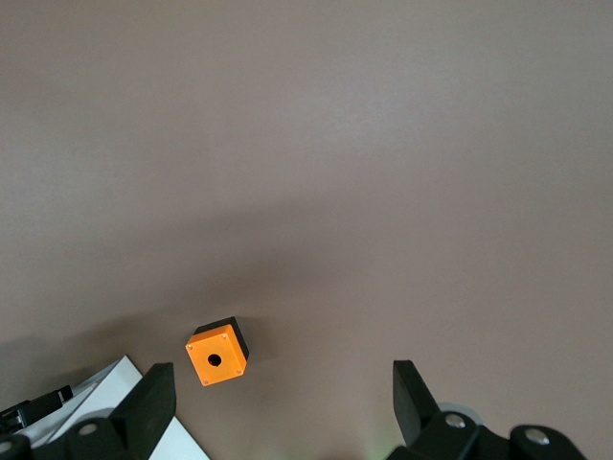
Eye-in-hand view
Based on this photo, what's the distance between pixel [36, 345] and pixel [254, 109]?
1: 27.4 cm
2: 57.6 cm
2
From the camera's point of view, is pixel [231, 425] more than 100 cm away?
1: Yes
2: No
2
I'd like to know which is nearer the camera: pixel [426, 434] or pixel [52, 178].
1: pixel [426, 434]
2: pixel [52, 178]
1
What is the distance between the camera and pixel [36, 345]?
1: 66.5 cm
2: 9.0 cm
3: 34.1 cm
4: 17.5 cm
1
